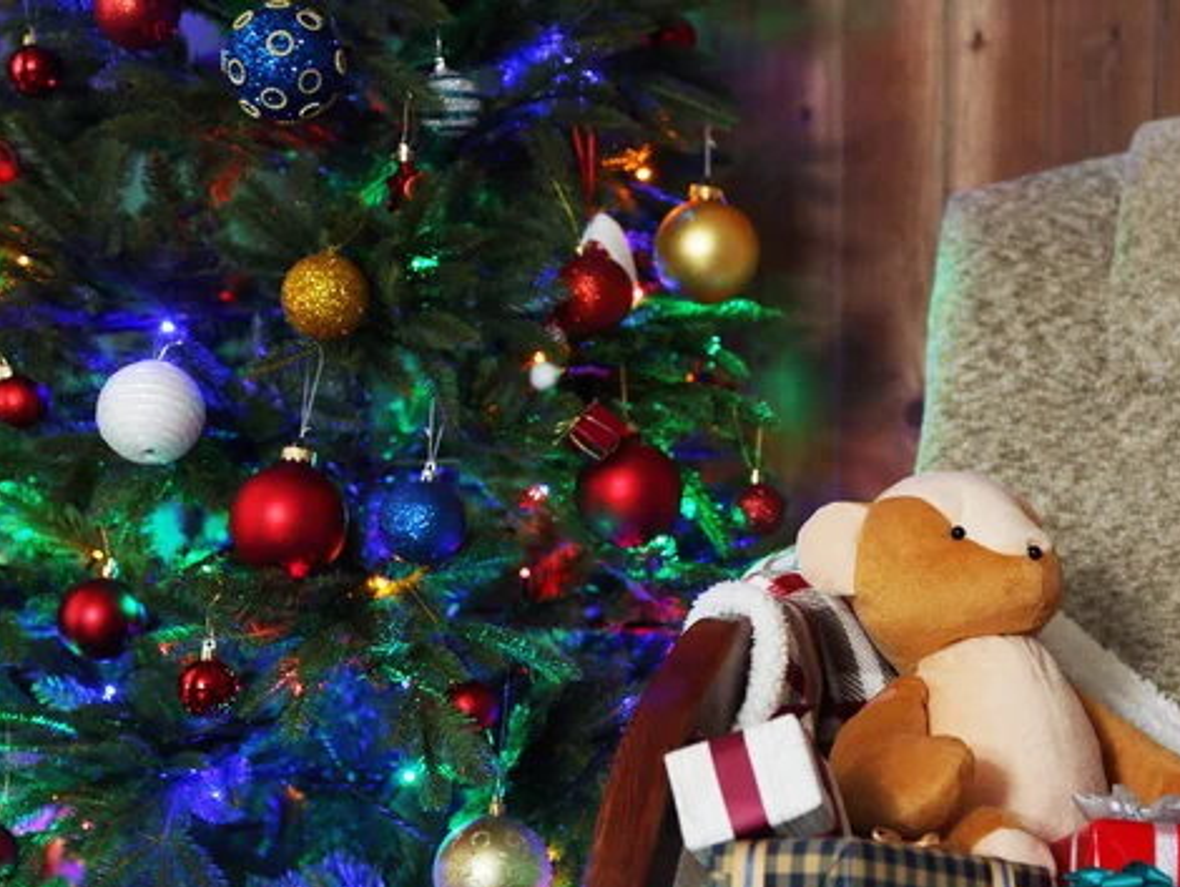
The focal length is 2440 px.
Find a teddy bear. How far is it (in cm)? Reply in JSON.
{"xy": [972, 679], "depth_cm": 181.9}
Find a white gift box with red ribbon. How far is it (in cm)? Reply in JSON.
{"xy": [754, 787], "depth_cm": 154.0}
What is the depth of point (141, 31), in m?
2.145
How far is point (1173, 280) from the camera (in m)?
2.218
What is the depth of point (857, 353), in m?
2.761
